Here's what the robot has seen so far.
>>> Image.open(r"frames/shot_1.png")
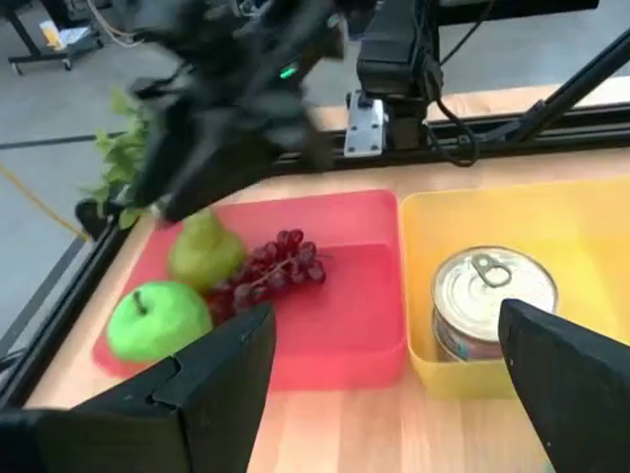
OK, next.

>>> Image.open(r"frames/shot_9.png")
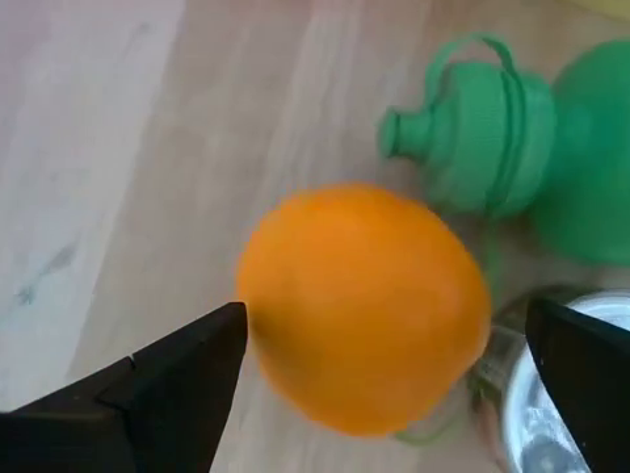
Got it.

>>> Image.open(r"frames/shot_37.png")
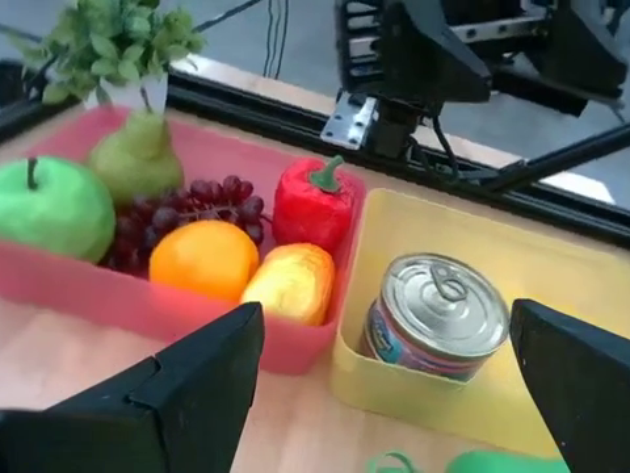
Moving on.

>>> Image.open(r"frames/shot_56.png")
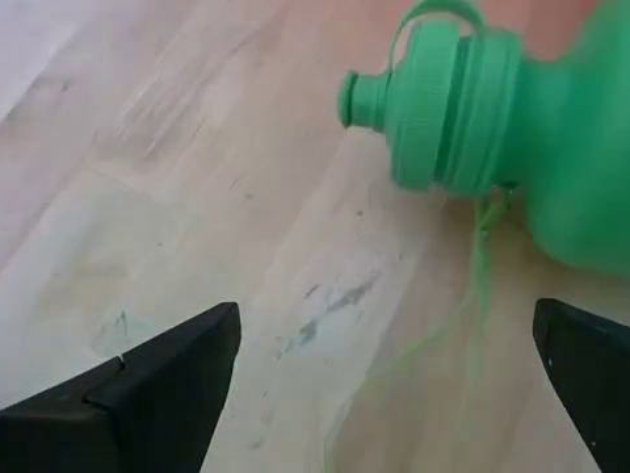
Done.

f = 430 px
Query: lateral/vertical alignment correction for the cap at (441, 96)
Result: 14 mm right, 53 mm up
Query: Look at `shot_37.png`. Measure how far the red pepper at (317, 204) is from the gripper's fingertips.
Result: About 237 mm
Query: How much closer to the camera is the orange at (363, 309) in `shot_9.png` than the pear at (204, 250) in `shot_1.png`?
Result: 304 mm
